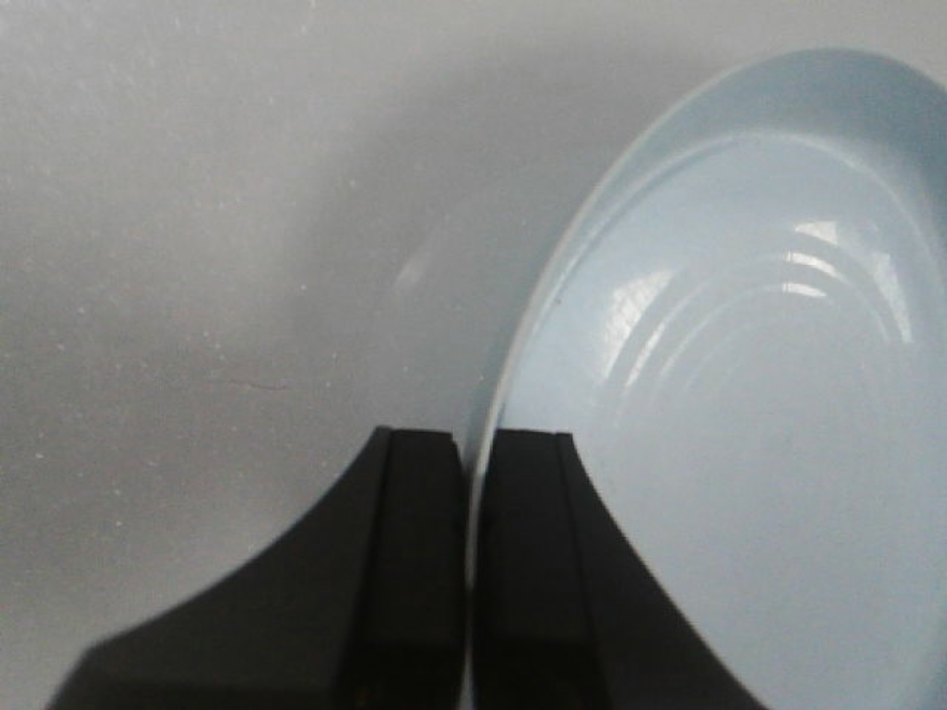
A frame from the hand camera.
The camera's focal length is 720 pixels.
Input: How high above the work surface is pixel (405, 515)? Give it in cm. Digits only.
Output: 7
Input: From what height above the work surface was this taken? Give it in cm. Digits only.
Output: 15
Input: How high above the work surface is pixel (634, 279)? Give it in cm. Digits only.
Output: 2
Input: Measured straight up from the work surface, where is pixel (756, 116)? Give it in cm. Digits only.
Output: 3
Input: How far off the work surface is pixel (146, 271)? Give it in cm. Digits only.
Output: 0
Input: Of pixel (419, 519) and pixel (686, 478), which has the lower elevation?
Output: pixel (686, 478)
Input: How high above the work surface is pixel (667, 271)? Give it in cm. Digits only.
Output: 2
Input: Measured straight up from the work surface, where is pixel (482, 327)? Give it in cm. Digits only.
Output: 0
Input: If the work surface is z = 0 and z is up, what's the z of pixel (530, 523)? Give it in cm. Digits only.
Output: 7
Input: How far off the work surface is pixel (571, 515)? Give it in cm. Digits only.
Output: 7
